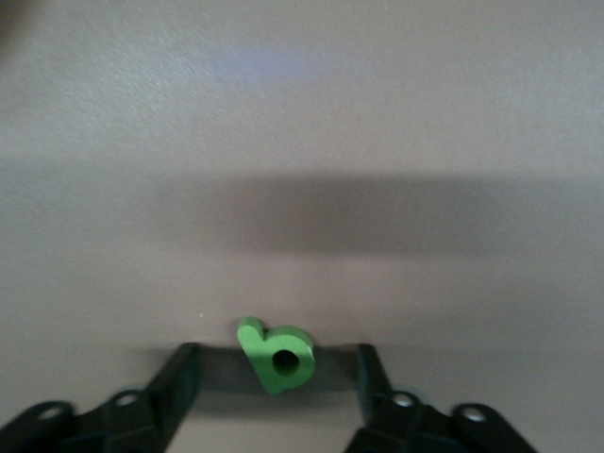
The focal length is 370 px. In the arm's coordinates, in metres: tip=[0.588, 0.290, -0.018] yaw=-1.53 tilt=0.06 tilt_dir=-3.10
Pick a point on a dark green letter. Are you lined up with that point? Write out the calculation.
Dark green letter: pixel (280, 357)
Where the gripper would land: (280, 360)
Error right in the picture ≈ 0.001 m
Error up in the picture ≈ 0.009 m
Picture right, in the arm's axes = (cos(yaw), sin(yaw)) = (cos(-1.53), sin(-1.53)) = (0.041, -0.999)
Picture up, in the arm's axes = (-sin(yaw), cos(yaw)) = (0.999, 0.041)
Move = error right · picture right + error up · picture up = 0.001 · (0.041, -0.999) + 0.009 · (0.999, 0.041) = (0.009, -0.001) m
New position = tip + move = (0.588, 0.290) + (0.009, -0.001) = (0.597, 0.289) m
Length of the move = √(0.009² + (-0.001)²) = 0.009 m
Lined up (within 0.02 m)? 0.009 < 0.02, so yes
